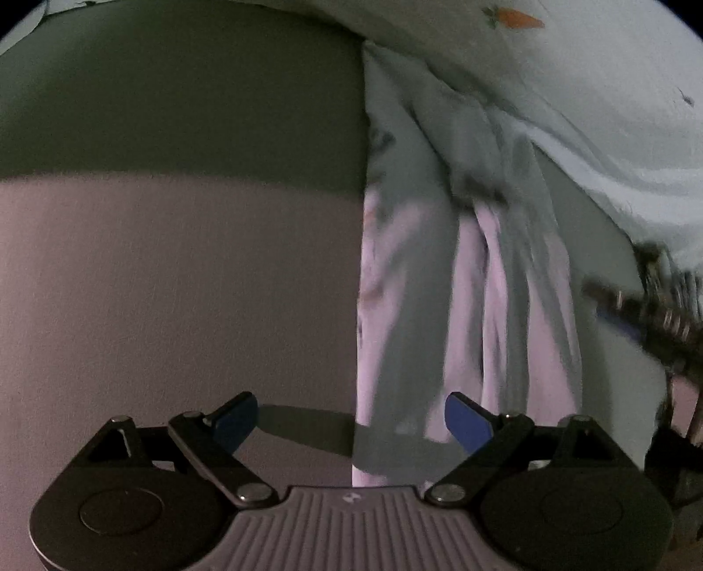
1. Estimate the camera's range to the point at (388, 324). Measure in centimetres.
21.7 cm
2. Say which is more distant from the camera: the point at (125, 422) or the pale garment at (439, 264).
The pale garment at (439, 264)
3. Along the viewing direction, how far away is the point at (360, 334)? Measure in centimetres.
21.4 cm
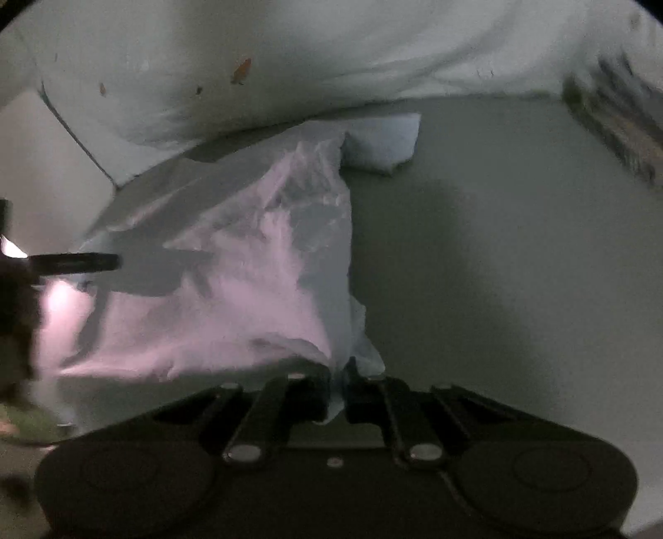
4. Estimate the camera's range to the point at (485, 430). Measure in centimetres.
6.5 cm
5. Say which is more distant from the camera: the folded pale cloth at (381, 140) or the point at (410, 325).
The folded pale cloth at (381, 140)
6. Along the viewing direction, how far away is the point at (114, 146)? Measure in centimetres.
73.3 cm
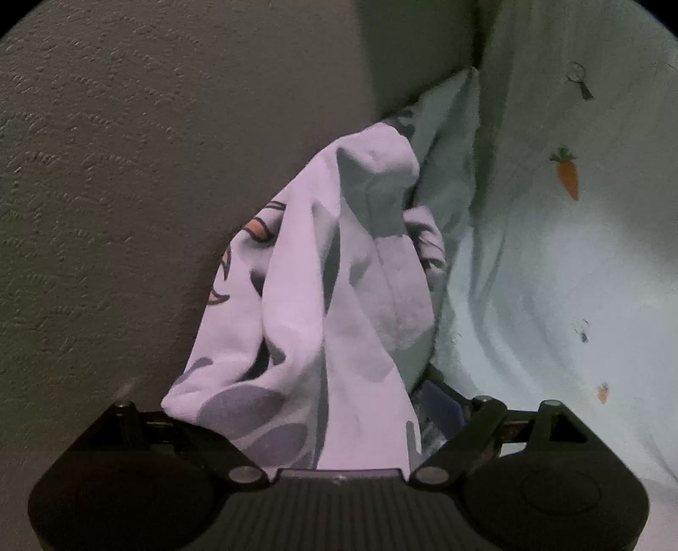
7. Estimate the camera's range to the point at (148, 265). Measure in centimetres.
11.2 cm
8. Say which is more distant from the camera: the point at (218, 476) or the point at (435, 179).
The point at (435, 179)
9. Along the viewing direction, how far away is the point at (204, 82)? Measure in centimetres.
9.5 cm
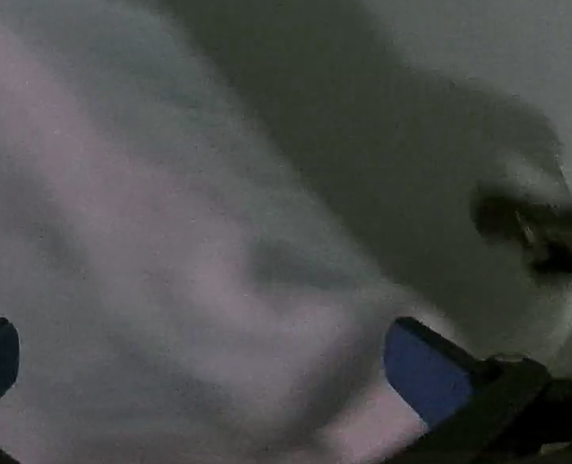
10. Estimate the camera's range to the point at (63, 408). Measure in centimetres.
19.4 cm
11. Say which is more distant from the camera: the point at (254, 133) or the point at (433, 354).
The point at (254, 133)
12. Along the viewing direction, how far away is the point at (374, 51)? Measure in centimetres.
30.0 cm
